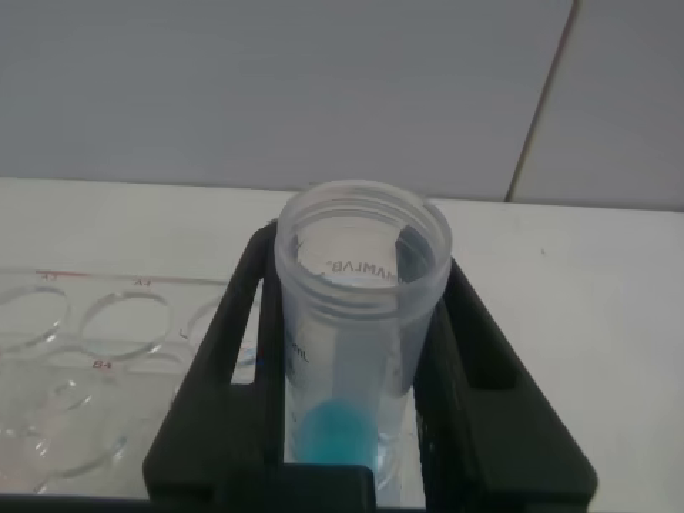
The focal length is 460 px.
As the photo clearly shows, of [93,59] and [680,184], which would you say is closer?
[93,59]

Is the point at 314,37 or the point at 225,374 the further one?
the point at 314,37

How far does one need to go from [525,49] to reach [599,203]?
0.14 metres

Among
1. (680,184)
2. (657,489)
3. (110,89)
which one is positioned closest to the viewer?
(657,489)

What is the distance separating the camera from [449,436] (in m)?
0.07

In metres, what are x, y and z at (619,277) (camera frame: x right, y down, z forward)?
(0.172, 0.013, 0.300)

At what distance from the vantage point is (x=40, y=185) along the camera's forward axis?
0.34 m

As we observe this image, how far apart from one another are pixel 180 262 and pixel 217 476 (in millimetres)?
243

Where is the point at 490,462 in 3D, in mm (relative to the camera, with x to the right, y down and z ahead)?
(20, 28, 65)

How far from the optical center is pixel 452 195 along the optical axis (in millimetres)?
356

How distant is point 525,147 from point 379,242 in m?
0.25

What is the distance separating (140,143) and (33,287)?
4.90 inches

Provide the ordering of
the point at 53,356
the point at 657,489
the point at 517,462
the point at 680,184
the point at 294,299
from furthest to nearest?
the point at 680,184, the point at 53,356, the point at 657,489, the point at 294,299, the point at 517,462

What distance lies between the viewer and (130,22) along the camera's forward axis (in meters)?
0.28

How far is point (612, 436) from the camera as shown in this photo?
0.21m

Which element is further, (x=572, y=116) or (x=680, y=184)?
(x=680, y=184)

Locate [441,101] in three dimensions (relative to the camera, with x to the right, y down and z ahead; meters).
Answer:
(0.064, -0.102, 0.310)

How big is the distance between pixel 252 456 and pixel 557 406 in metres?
0.20

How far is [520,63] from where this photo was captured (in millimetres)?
295

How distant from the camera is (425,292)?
0.09m

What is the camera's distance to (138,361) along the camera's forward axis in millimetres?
221

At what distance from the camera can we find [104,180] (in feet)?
1.13

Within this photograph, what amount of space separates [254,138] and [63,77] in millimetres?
134
